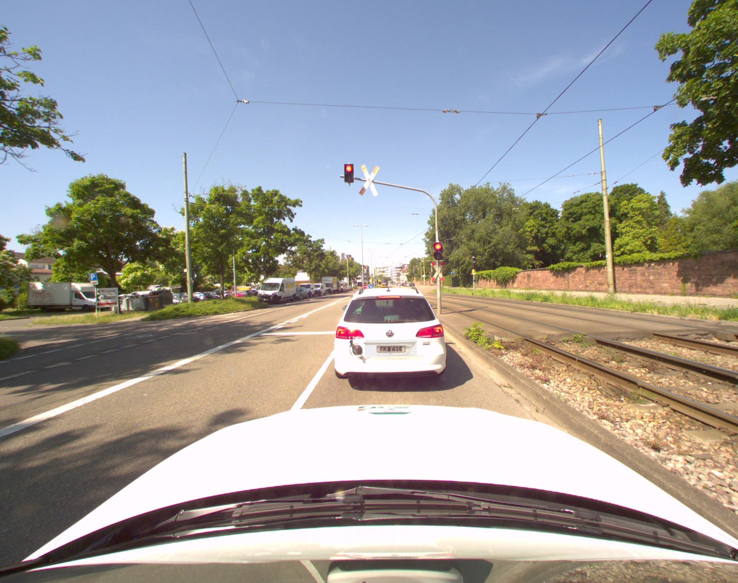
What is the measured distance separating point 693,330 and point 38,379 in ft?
45.5

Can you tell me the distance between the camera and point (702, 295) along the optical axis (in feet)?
47.3

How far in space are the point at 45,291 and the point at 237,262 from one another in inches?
883

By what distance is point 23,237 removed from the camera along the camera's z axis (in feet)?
66.9

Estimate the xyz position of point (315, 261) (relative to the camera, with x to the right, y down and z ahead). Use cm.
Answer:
(-880, -501, 5439)

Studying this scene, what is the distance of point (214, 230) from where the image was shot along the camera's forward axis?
25641 mm

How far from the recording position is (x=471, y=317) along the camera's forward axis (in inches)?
475

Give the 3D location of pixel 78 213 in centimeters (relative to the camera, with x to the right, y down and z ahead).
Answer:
(-1780, -478, 2054)

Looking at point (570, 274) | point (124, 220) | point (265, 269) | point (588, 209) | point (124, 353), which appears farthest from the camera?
point (588, 209)

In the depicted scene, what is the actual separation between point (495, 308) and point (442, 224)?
135 ft

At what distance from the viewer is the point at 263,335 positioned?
400 inches

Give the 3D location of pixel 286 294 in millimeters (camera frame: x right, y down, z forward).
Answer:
(-8132, 306, 32696)

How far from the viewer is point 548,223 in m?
74.8

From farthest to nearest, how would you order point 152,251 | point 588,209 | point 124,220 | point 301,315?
point 588,209
point 152,251
point 124,220
point 301,315

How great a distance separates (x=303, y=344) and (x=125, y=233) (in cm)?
2323

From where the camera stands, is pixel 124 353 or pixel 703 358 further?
pixel 124 353

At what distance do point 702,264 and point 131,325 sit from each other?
27374mm

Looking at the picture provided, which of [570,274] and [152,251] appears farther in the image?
[152,251]

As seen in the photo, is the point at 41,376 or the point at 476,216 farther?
the point at 476,216

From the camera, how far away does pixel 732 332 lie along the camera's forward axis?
7.04 meters

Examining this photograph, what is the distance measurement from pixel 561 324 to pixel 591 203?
264 ft

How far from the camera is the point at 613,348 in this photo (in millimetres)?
6622

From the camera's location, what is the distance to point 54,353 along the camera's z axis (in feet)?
31.4
